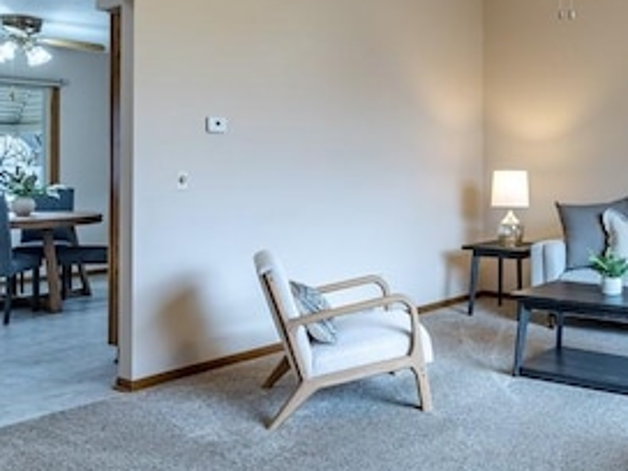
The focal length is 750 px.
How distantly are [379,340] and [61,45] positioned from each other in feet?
21.3

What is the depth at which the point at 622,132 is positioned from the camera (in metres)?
5.92

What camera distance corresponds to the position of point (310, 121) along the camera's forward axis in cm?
534

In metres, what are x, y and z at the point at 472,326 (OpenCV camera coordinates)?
(1.24, 0.72, 5.72)

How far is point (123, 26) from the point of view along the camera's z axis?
4.45m

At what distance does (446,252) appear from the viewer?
21.6 ft

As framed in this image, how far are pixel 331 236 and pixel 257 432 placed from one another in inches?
84.8

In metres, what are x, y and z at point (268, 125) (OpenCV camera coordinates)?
(-0.26, -0.72, 5.07)

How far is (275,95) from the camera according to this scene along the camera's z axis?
201 inches

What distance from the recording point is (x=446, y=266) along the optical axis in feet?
21.7

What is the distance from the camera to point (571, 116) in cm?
624

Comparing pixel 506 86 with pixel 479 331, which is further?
pixel 506 86

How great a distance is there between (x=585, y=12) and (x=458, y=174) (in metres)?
1.79

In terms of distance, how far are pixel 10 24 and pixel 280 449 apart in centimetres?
563

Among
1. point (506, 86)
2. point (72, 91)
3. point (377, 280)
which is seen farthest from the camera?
point (72, 91)

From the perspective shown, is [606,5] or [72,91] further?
[72,91]

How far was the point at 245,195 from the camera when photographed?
4.98 metres

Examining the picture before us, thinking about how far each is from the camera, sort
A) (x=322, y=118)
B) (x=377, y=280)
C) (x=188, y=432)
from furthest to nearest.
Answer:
(x=322, y=118)
(x=377, y=280)
(x=188, y=432)

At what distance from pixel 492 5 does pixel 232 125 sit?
10.5 ft

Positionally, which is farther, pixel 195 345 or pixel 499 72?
pixel 499 72

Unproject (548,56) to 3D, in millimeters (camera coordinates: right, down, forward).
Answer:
(2079, -1597, 6366)

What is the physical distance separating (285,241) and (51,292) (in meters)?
2.73

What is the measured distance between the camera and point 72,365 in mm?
5126
